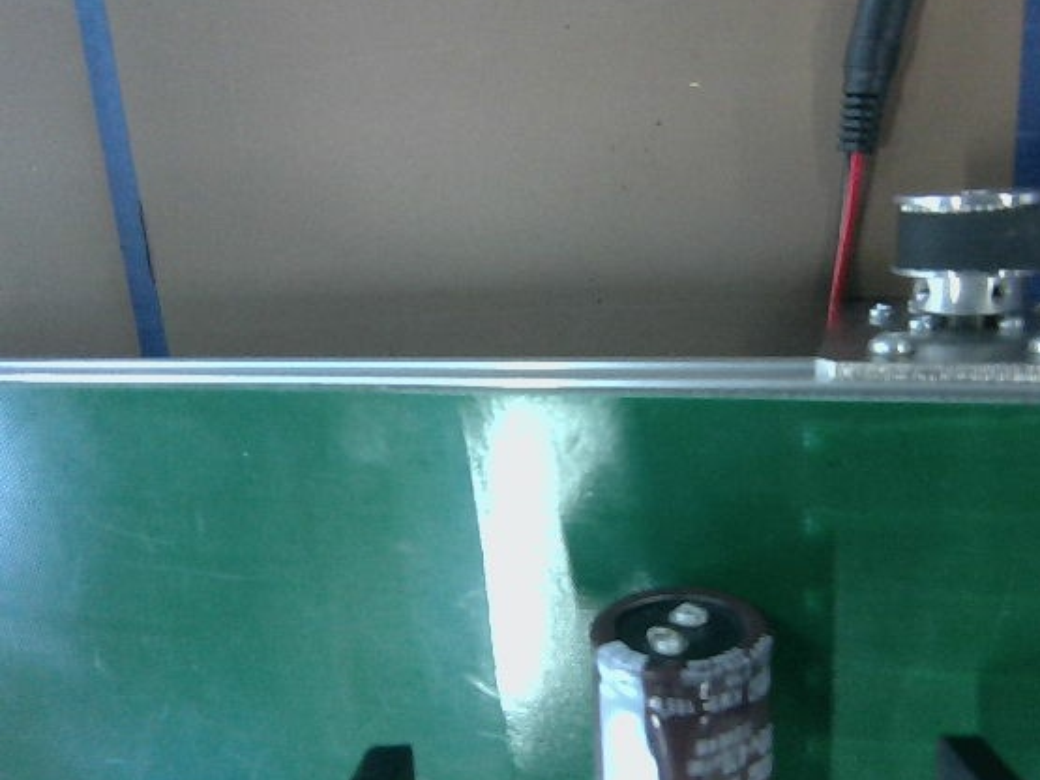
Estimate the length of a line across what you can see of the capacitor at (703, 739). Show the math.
Actual size ≈ 2.9 cm
Edges: (598, 739), (771, 739)
Size in the image = 771 - 598 = 173 px
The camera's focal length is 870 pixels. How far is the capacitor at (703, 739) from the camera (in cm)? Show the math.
Depth = focal length × actual size / size in the image = 870 × 2.9 / 173 = 14.6 cm
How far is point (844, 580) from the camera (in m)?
0.15
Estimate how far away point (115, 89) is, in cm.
24.2
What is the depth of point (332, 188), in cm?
23.1
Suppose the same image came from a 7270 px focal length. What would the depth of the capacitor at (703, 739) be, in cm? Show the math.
Depth = focal length × actual size / size in the image = 7270 × 2.9 / 173 = 121.9 cm
